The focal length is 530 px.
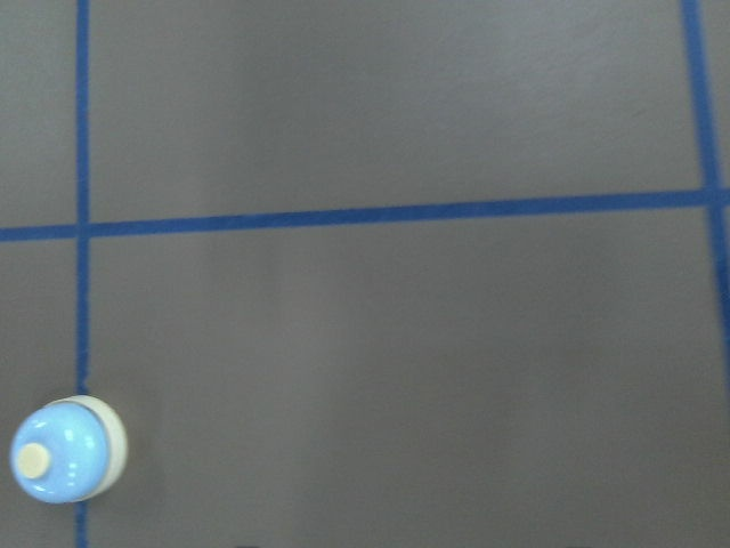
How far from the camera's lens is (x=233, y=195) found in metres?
0.339

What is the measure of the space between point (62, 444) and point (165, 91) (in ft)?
0.756

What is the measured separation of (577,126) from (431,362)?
6.41 inches

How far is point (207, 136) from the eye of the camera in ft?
1.136

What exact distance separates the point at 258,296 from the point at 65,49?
230mm

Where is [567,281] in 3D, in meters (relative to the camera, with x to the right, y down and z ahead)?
(0.116, 0.005, 0.301)

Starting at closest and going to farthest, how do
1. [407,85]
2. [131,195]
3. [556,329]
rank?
[556,329]
[407,85]
[131,195]

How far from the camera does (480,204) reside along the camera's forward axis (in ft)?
1.027

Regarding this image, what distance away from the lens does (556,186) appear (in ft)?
1.007

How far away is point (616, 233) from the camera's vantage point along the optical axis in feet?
0.979

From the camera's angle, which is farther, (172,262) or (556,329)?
(172,262)

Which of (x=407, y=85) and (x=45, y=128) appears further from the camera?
(x=45, y=128)

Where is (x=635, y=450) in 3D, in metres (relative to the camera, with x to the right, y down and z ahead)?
(0.148, 0.097, 0.286)

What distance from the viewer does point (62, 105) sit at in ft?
1.210

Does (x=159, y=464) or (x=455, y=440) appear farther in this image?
(x=159, y=464)

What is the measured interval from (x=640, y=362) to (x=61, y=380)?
36.1cm

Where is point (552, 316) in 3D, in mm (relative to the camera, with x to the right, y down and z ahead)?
(107, 26, 301)

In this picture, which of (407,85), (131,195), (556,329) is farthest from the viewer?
(131,195)

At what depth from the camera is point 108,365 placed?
0.345 meters

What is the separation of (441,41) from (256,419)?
0.259 metres

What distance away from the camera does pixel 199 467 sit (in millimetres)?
327

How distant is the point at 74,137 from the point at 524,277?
0.315 m

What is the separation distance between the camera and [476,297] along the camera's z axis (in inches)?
12.16
